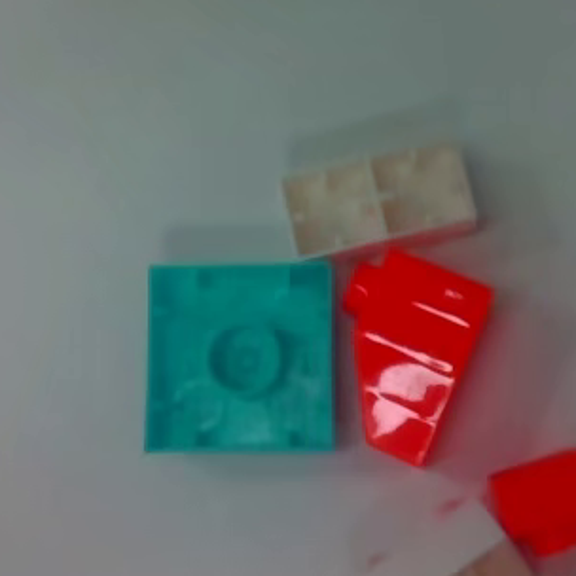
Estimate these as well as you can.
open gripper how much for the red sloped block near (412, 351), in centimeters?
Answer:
1.9
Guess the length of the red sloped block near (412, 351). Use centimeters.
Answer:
2.9
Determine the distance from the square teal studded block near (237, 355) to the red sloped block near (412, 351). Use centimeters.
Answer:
2.9
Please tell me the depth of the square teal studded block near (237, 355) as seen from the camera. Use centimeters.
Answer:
19.3
